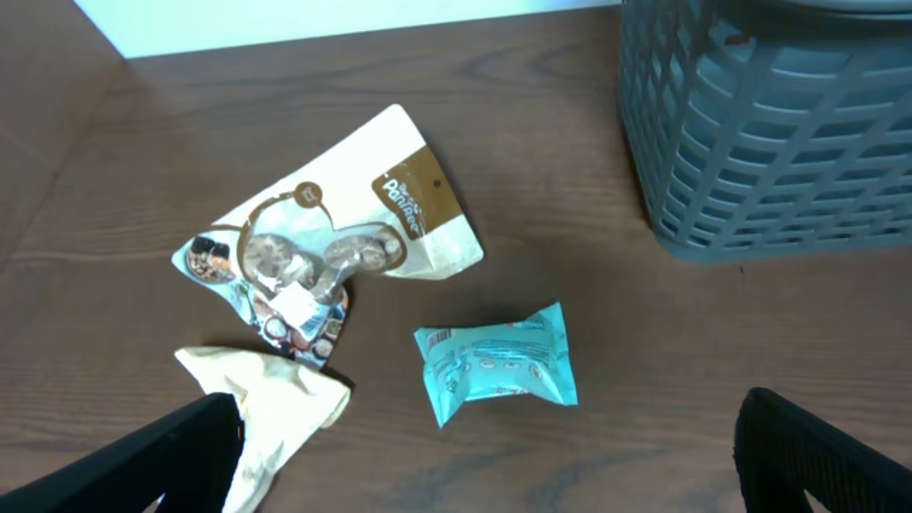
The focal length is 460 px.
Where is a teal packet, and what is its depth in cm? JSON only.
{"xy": [499, 361], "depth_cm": 34.5}
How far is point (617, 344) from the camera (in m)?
0.380
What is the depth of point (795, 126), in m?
0.229
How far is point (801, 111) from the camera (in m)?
0.217
